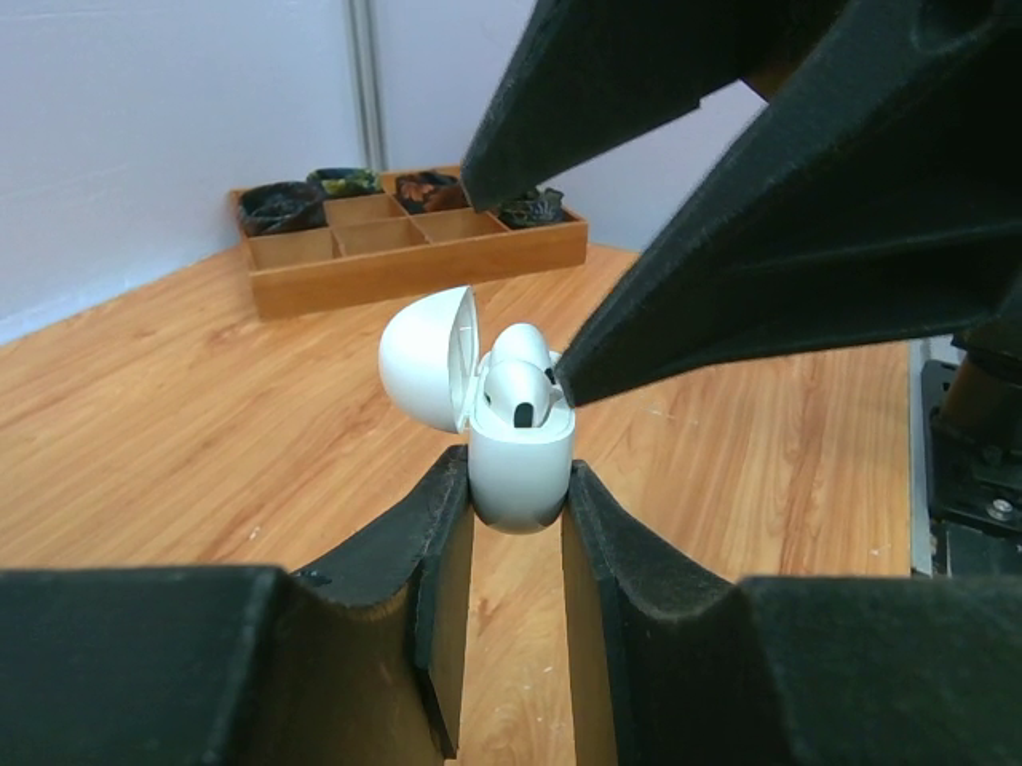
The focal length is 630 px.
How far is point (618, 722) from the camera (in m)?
0.064
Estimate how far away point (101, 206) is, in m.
0.606
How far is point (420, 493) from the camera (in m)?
0.113
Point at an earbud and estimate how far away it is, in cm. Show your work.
Pixel: (516, 386)
Edge pixels: (484, 393), (550, 393)
Size in pixels = 550 − 484 = 66 px
Actual size ≈ 1.2 cm
Depth = focal length × actual size / size in pixels = 630 × 1.2 / 66 = 11.5 cm
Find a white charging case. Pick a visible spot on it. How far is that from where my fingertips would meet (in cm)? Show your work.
Where the fingertips would meet: at (517, 466), depth ≈ 14.9 cm
White charging case: at (435, 371), depth ≈ 11.1 cm
Ahead = object depth − fingertip depth = 11.1 − 14.9 = -3.8 cm
Right of the fingertips ≈ -1.4 cm
Down from the fingertips ≈ -2.2 cm
Total distance = √(ahead² + right² + down²) = √((-3.8)² + (-1.4)² + (-2.2)²) = 4.6 cm
